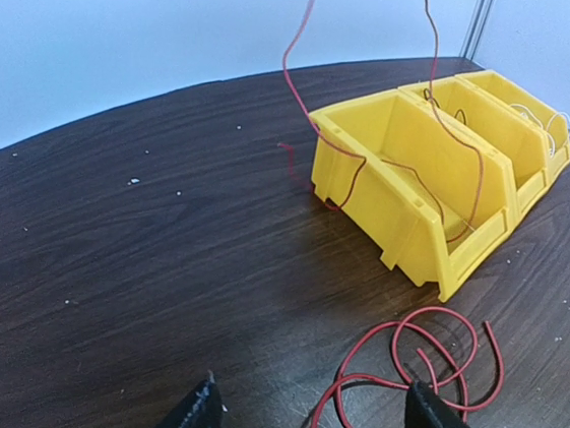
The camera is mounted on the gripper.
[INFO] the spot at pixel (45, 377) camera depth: 0.190 m
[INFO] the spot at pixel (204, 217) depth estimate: 0.300 m
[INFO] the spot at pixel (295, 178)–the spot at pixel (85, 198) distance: 0.217 m
